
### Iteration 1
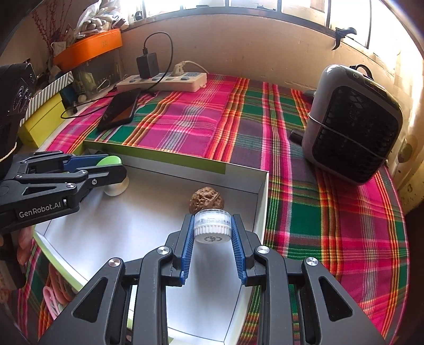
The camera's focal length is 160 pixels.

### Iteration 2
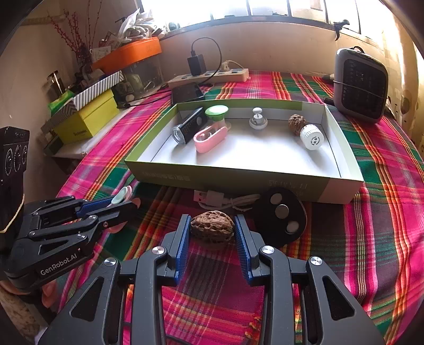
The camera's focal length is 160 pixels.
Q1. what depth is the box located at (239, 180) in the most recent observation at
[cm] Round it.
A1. 13 centimeters.

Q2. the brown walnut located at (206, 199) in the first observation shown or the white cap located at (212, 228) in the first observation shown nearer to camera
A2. The white cap.

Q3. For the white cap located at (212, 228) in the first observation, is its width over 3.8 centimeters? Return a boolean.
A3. False

